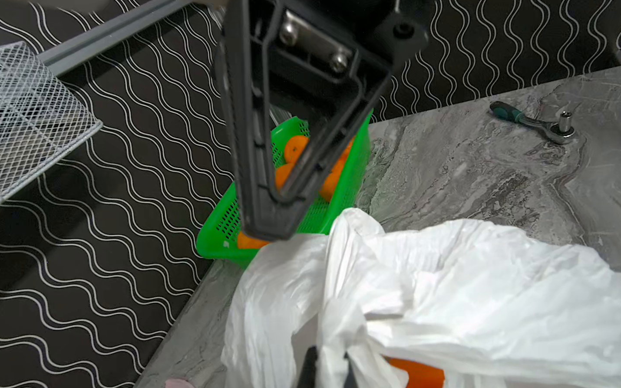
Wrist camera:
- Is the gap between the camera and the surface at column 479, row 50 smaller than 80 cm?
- yes
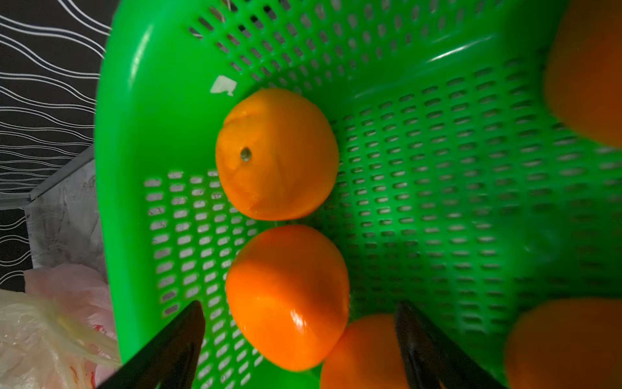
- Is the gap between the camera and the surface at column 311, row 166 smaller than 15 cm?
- yes
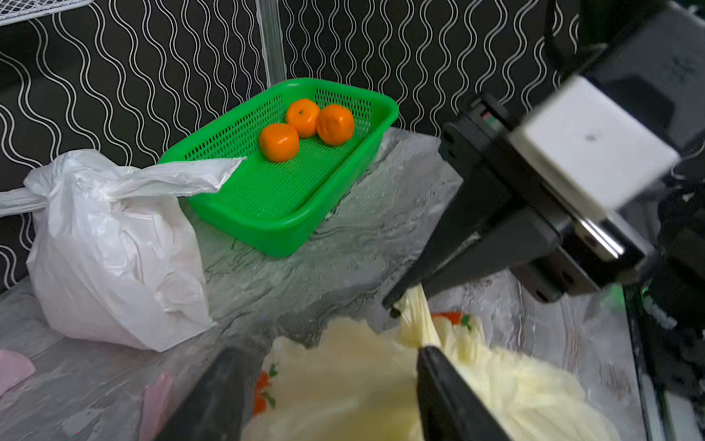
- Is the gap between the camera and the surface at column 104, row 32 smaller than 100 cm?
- yes
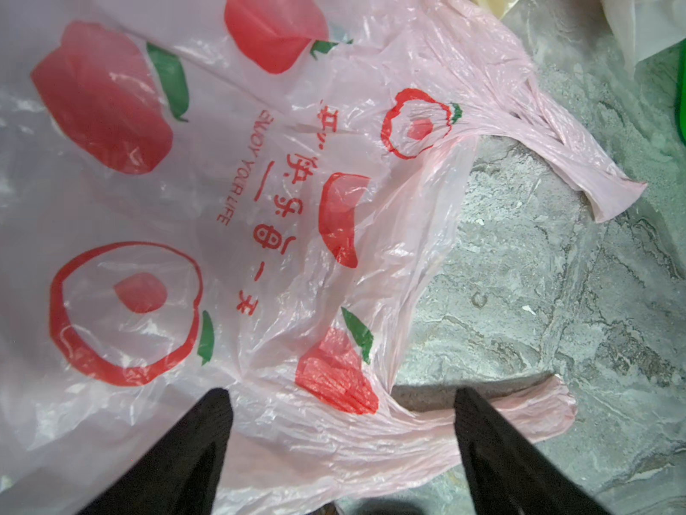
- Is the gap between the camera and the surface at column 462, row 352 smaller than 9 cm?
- no
